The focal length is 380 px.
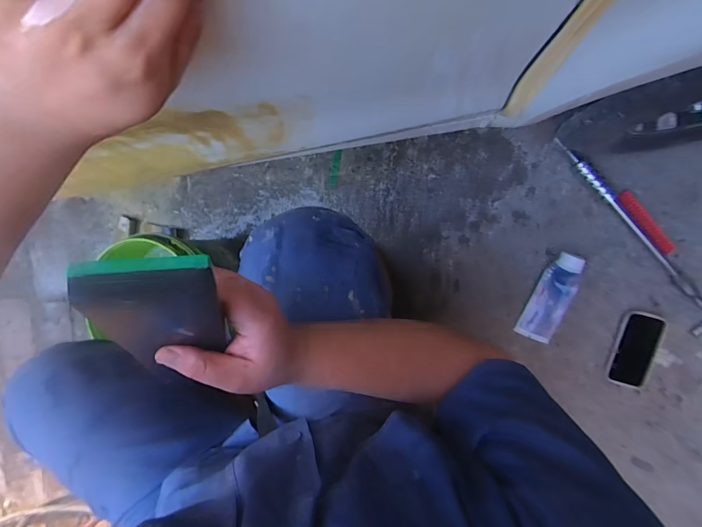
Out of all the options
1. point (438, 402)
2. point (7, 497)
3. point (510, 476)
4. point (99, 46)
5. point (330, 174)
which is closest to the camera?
point (99, 46)

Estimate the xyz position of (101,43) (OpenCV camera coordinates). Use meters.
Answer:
(-0.109, -0.097, 0.168)

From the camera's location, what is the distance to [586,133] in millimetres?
567

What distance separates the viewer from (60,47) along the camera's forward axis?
0.17m

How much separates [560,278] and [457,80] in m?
0.57

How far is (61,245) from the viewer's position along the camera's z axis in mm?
1007

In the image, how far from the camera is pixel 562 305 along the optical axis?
33.05 inches

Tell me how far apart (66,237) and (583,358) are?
132.5 cm

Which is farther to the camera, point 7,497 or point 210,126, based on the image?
point 7,497

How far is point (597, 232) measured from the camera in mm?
817

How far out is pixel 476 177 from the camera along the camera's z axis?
0.79 meters

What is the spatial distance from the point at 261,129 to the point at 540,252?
628 mm

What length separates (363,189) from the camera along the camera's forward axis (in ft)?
2.77

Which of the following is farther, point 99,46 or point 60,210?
point 60,210

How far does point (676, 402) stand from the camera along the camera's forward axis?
38.05 inches

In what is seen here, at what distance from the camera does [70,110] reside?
0.20 meters

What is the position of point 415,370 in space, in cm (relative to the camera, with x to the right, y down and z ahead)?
(6.9, 11.4, 40.8)

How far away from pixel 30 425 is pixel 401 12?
655mm

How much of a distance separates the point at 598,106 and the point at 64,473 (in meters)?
0.83

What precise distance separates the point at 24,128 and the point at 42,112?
13 millimetres

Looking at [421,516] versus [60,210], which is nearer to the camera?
[421,516]

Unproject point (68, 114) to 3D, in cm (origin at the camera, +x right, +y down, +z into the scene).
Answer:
(-15.0, -7.9, 20.3)

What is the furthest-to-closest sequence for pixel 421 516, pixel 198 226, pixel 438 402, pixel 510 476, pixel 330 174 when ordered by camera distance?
pixel 198 226 → pixel 330 174 → pixel 438 402 → pixel 510 476 → pixel 421 516
